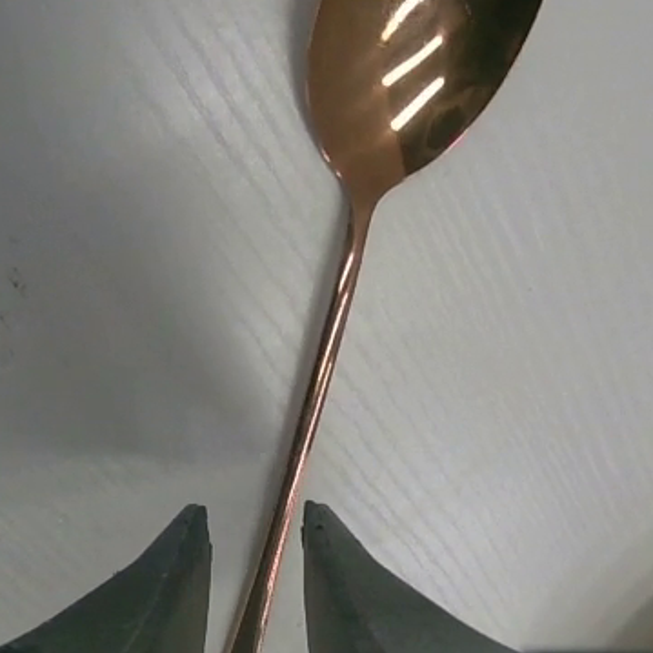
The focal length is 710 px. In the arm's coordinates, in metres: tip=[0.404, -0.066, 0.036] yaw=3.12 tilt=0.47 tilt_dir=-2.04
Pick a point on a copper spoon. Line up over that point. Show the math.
Copper spoon: pixel (408, 60)
Going straight down, the gripper lands at: (237, 469)
Offset right in the image ≈ 0.032 m
Offset up in the image ≈ 0.086 m
Image right, in the arm's axes = (cos(yaw), sin(yaw)) = (cos(3.12), sin(3.12)) = (-1.000, 0.022)
Image up, in the arm's axes = (-sin(yaw), cos(yaw)) = (-0.022, -1.000)
Move = offset right × image right + offset up × image up = 0.032 × (-1.000, 0.022) + 0.086 × (-0.022, -1.000) = (-0.034, -0.085) m
New position = tip + move = (0.404, -0.066) + (-0.034, -0.085) = (0.370, -0.151) m
Distance to move = √((-0.034)² + (-0.085)²) = 0.092 m
Lined up before the move (within 0.02 m)? 0.092 ≥ 0.02, so no
